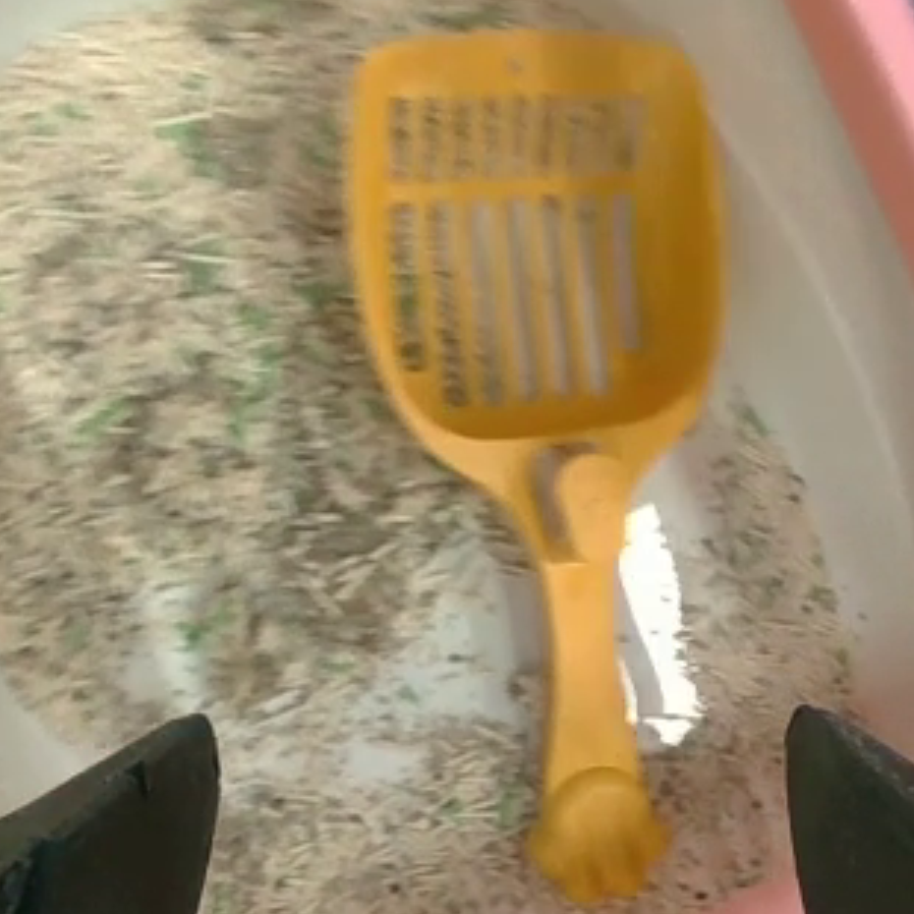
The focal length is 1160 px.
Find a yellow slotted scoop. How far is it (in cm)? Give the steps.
Position in the image: (532, 196)
Edge pixels: (525, 30), (564, 893)
Apparent size = √((564 − 525)² + (893 − 30)²) = 864 px
Physical size ≈ 23.8 cm
Depth = focal length × physical size ÷ apparent size = 1160 × 23.8 ÷ 864 = 32.0 cm
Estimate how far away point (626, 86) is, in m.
0.318
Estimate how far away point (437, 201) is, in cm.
31.9
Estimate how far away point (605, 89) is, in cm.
31.7
